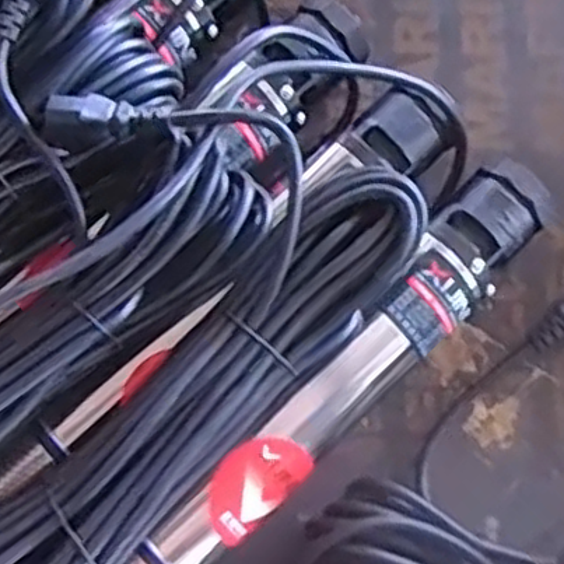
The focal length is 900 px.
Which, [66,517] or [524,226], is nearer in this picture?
[66,517]

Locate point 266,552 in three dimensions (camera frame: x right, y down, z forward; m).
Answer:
(-0.009, 0.159, 0.557)

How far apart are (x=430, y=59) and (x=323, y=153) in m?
0.126

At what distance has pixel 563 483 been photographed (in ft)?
1.888

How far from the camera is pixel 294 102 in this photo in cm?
54.7

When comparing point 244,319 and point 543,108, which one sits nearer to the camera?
point 244,319

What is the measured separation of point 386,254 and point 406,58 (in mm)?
193

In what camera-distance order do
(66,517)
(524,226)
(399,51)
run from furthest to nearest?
(399,51), (524,226), (66,517)

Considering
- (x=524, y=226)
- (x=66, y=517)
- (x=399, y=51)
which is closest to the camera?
(x=66, y=517)

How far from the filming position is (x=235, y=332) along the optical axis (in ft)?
1.562

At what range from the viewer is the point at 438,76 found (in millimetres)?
619

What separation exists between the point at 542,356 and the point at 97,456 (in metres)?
0.288

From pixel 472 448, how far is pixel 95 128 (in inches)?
12.04

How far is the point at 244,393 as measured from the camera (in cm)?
47.4

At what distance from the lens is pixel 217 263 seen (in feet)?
1.630

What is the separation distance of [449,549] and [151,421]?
183 mm

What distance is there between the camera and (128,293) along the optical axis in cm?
47.4

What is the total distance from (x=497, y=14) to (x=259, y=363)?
1.065 feet

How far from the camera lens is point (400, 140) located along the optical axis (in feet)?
1.828

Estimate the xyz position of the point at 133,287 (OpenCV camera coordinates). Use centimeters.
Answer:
(-7.8, 0.2, 47.3)

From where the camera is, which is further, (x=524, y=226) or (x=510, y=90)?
(x=510, y=90)

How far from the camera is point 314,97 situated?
0.583 m

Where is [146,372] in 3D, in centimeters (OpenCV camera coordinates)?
(-7.6, 5.0, 50.9)
